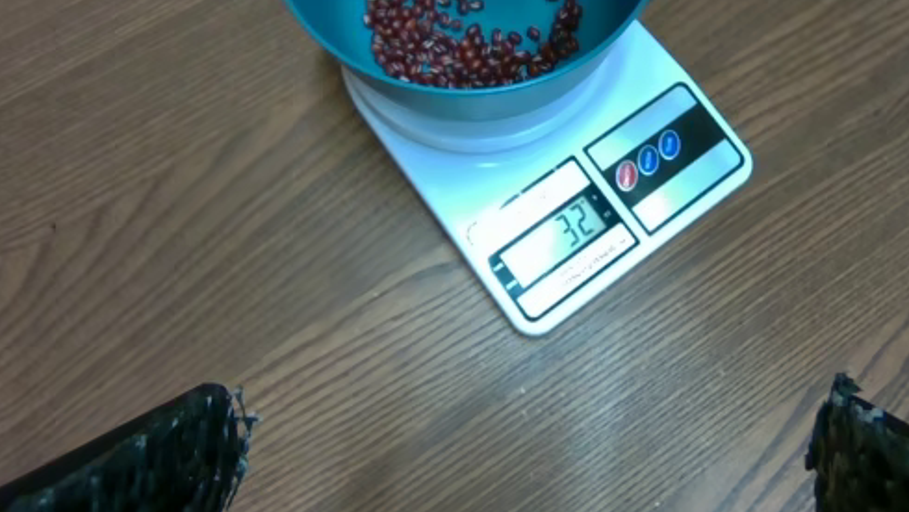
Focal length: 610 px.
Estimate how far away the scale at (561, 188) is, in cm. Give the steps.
Actual span ≈ 15.1 cm
Opposite edges: (432, 212), (660, 46)
Span in the image = √((660 − 432)² + (212 − 46)²) = 282 px
Distance = focal length × actual span ÷ span in the image = 610 × 15.1 ÷ 282 = 32.7 cm
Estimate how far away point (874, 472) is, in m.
0.08
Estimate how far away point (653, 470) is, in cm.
28.2
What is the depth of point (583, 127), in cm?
31.1
